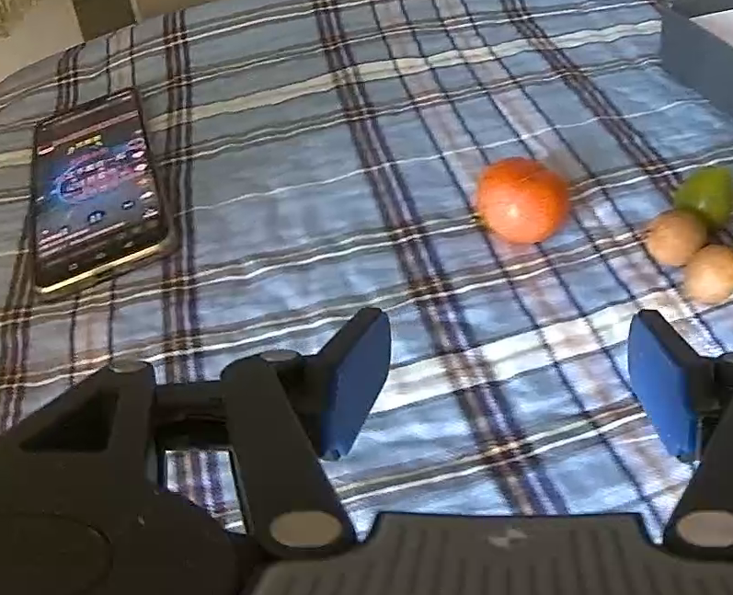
Estimate the camera's range to the point at x=402, y=397. In centimeters, please. Roughly is fine.
25 centimeters

From the smartphone at x=95, y=190, how far is the point at x=606, y=233 in centimeters? Roughly is fine.
26 centimeters

Tell which is farther away: the point at x=606, y=233 or the point at x=453, y=160.
the point at x=453, y=160

How far is the smartphone at x=95, y=190 from where the picture was taken in centimeters? Roughly is fine.
34 centimeters

Roughly how far is the point at x=406, y=214 from the point at x=177, y=343 in the actual scene in centimeters? Roughly is fine.
12 centimeters

is the point at x=177, y=343 further away than 47 centimeters from cam
Reply YES or NO.
NO

